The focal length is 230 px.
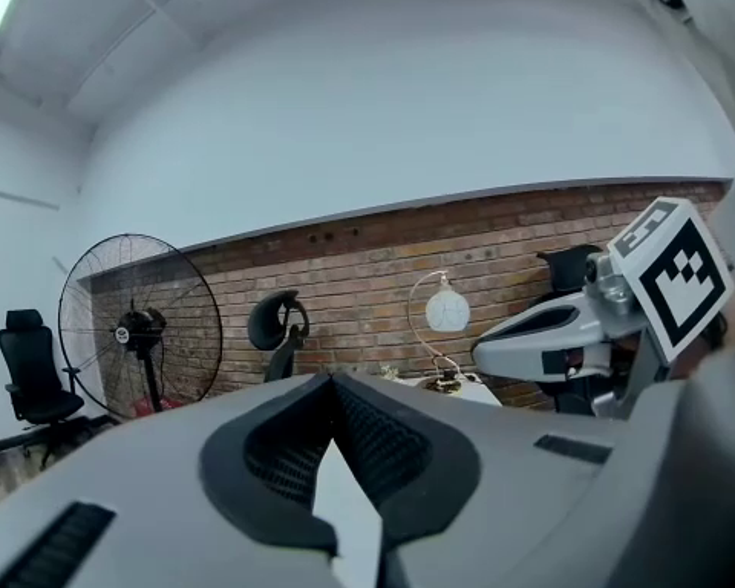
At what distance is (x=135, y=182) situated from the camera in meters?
0.957

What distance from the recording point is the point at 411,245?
0.937m

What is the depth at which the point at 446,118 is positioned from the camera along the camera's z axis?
0.739 meters

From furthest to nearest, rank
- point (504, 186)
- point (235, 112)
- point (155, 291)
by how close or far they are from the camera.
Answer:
point (155, 291)
point (235, 112)
point (504, 186)

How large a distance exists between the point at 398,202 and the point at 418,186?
97 mm

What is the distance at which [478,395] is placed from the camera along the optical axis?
0.717m

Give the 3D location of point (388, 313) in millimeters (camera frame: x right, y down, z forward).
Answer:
(86, 80, 967)

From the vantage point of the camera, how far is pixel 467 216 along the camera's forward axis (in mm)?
899

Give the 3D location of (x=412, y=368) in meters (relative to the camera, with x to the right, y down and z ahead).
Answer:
(0.192, 0.313, 0.969)

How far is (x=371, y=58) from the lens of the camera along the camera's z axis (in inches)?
28.96

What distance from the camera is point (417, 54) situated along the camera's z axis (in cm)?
71.2

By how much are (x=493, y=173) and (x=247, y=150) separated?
1.058 m

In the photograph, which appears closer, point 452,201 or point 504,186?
point 504,186

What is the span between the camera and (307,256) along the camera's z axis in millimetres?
988

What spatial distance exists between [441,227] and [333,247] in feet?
1.532

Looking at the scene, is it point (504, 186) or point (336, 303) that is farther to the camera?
point (336, 303)

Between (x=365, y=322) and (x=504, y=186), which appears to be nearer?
(x=504, y=186)

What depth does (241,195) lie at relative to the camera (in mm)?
864

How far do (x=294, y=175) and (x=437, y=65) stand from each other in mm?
812

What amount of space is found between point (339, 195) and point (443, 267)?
1.662ft

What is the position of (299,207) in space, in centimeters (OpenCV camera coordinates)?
(-26.6, -34.1, 83.6)

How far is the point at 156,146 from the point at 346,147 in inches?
51.57

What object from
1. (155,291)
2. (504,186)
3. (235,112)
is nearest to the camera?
(504,186)
